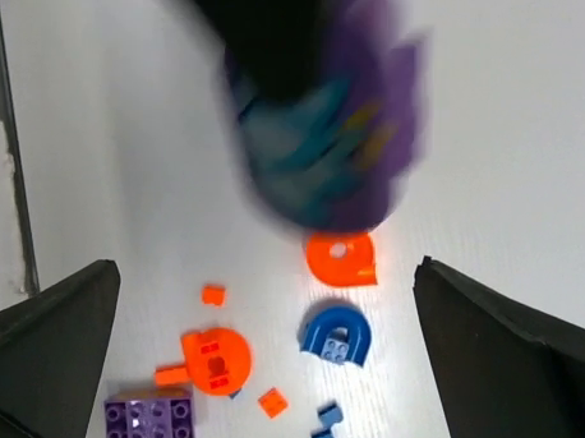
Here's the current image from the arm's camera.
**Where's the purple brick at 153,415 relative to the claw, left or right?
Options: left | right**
left

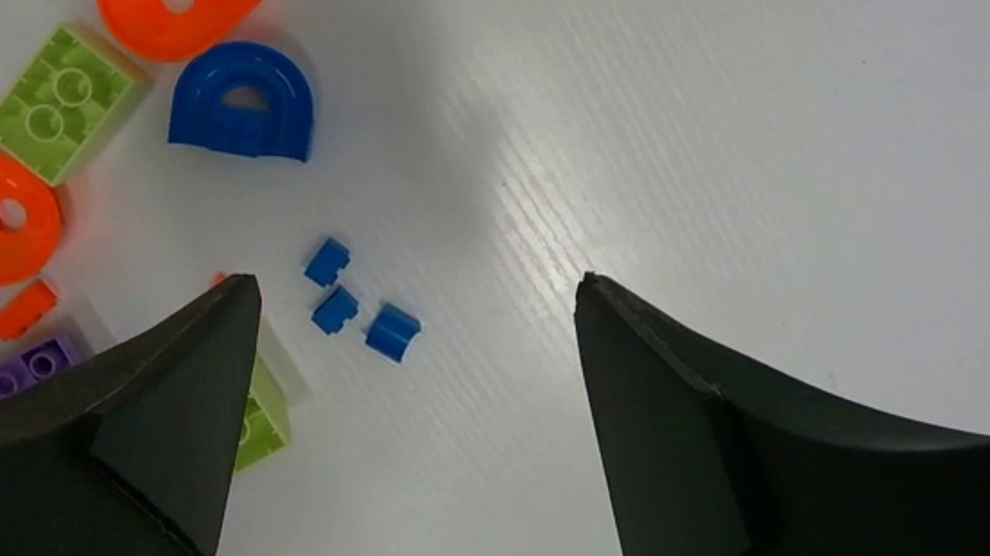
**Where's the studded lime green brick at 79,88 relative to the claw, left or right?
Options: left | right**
left

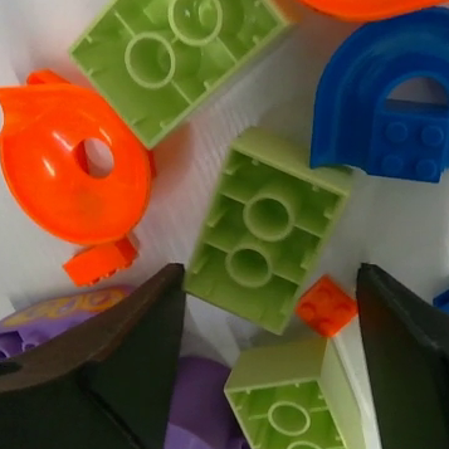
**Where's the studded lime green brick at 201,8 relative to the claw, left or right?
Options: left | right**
left

